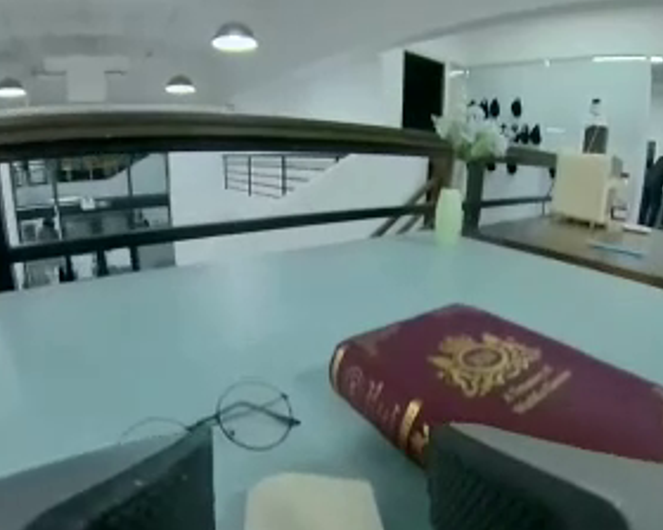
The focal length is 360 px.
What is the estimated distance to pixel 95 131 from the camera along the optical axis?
52.6cm

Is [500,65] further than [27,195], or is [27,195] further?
[27,195]

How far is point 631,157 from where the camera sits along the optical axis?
3185 millimetres

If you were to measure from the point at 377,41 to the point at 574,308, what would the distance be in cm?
351.7

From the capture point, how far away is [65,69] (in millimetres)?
3874

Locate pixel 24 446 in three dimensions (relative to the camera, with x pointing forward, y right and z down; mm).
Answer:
(187, -215, 130)

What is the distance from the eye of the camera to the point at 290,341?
365 millimetres

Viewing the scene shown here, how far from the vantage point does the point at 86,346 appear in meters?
0.322

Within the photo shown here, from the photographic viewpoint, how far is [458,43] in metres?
4.059

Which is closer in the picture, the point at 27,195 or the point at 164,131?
the point at 164,131

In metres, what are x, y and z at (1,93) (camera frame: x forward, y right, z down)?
(3.538, -4.581, -2.411)

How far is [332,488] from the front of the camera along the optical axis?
0.164 meters

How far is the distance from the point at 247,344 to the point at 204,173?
21.678 feet

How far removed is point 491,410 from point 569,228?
4.115 feet

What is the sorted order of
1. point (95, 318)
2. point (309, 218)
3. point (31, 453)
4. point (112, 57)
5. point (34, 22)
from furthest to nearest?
point (112, 57) > point (34, 22) > point (309, 218) > point (95, 318) > point (31, 453)

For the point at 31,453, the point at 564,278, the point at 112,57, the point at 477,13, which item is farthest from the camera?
the point at 112,57

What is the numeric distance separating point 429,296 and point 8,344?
533mm

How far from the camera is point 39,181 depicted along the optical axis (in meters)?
5.053

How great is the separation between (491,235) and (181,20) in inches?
202.40

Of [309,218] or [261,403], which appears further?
[309,218]

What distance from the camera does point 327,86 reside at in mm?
4341

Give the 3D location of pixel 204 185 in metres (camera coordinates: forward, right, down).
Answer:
(6.357, -2.369, -1.495)

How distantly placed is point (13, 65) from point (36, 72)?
1.249 ft
